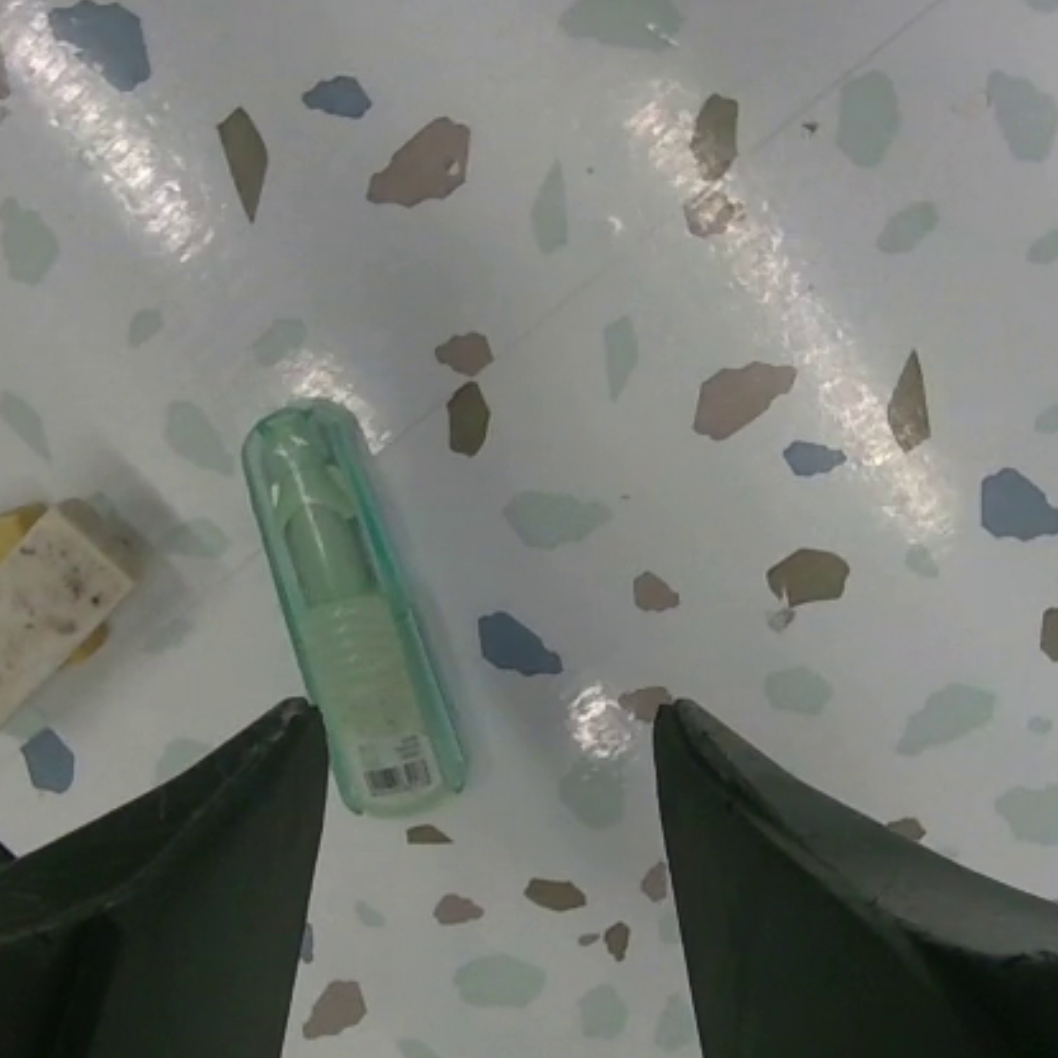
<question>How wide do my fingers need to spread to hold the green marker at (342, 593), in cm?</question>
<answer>I'd estimate 2.3 cm.</answer>
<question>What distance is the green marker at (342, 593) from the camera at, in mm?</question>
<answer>194 mm.</answer>
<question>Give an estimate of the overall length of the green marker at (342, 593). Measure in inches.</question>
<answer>Around 3.3 in, longest side.</answer>
